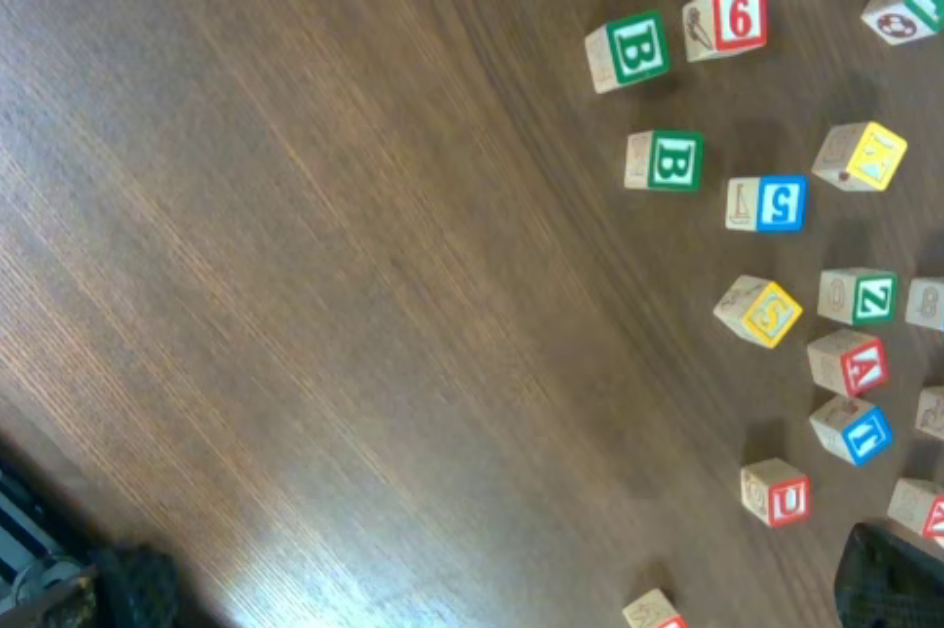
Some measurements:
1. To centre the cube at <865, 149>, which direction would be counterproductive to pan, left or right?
left
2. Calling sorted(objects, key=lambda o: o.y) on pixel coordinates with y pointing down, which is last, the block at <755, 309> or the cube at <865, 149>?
the block
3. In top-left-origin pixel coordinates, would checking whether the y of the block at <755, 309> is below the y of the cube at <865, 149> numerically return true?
no
